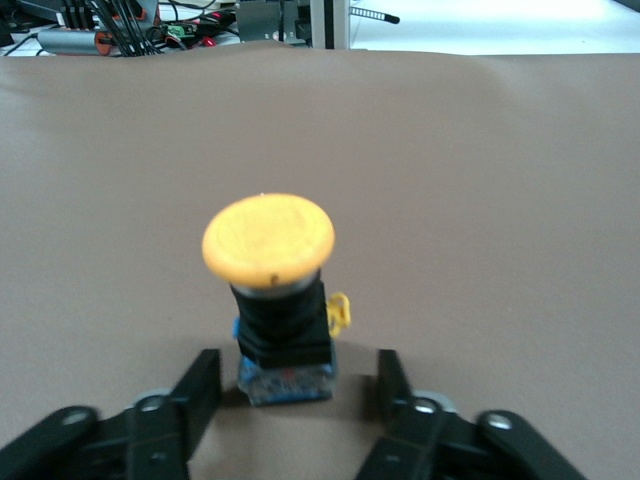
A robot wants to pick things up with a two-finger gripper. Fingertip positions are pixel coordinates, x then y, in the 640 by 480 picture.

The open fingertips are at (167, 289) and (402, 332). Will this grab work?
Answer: Yes

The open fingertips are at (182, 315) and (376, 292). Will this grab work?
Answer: Yes

